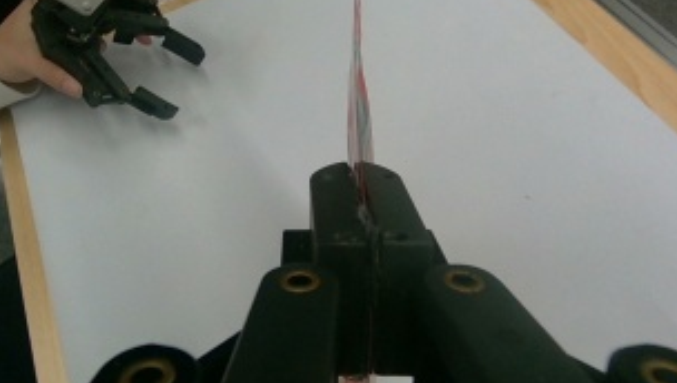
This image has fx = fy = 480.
I'm trying to tell which is farther from the camera, point 188,263 or point 139,63.
[1] point 188,263
[2] point 139,63

2

Find the distance between point 502,18 and the camera.
[1] 953 millimeters
[2] 457 millimeters
[3] 1990 millimeters

2

camera to point 540,5 distance pls
[1] 473 millimeters
[2] 260 millimeters

1

nearer the camera? point 426,292 or point 328,130
[1] point 328,130
[2] point 426,292

2

